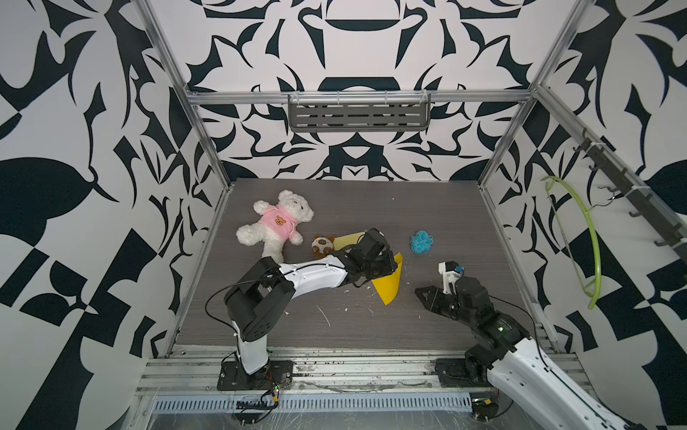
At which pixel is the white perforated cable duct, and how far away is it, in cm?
(160, 404), 71.1 cm
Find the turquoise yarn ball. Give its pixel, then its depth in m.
(421, 242), 0.999 m
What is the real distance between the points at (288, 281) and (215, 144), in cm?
85.0
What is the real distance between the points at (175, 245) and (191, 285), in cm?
16.1
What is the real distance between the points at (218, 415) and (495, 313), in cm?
73.3
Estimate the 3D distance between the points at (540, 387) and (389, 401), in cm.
36.9
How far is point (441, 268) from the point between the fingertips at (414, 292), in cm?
11.0
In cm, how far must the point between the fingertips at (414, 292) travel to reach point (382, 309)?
13.4
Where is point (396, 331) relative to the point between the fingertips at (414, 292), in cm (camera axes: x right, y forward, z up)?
-4.9, 3.2, -13.0
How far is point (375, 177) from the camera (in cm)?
125.5
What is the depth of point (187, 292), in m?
0.957
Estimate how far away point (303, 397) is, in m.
0.721
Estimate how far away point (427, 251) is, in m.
1.003
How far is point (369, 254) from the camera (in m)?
0.690
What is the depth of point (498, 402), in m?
0.720
